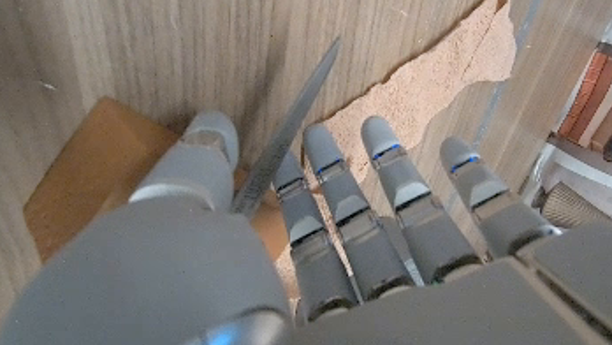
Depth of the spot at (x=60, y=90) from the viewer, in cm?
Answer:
Close to 14.4 centimetres.
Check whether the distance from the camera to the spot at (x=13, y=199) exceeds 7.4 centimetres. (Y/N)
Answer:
Y
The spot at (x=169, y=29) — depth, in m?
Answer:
Estimated at 0.156 metres.
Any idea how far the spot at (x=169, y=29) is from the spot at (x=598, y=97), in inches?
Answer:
23.7 inches or so.
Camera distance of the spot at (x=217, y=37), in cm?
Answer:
Estimated at 16.9 centimetres.
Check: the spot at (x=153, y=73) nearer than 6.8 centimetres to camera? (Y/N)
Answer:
N
